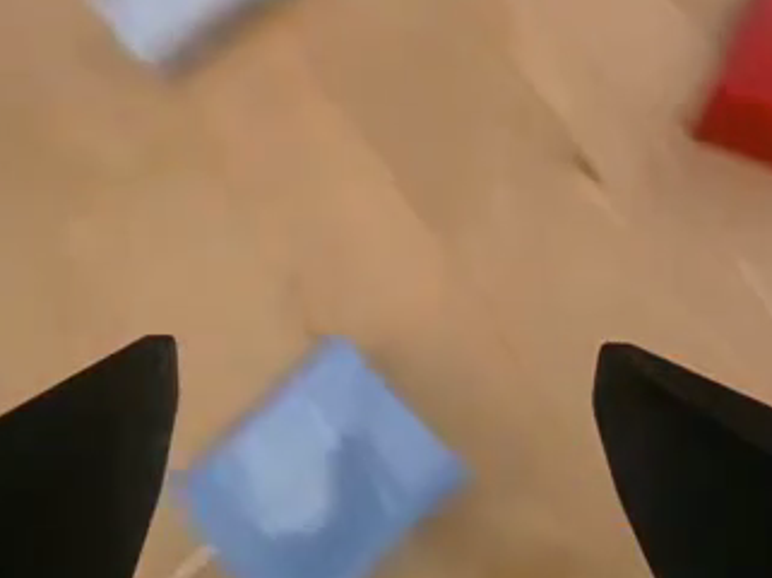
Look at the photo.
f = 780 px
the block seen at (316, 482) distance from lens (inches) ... 7
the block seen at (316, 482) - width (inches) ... 2
